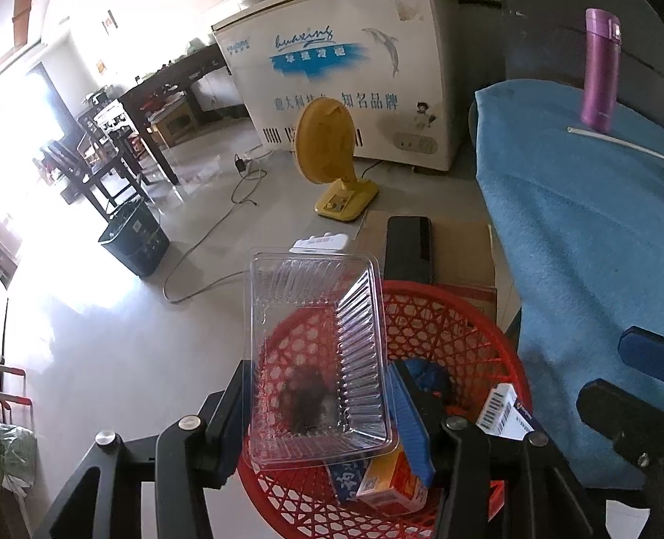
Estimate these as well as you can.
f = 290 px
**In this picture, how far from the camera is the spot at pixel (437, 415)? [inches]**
3.0 in.

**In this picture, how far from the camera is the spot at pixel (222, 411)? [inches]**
3.0 in.

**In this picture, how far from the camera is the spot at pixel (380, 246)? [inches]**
18.1 in.

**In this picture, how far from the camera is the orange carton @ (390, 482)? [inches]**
7.4 in.

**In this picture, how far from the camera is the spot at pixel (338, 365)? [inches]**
5.4 in.

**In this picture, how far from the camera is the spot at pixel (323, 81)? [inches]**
42.0 in.

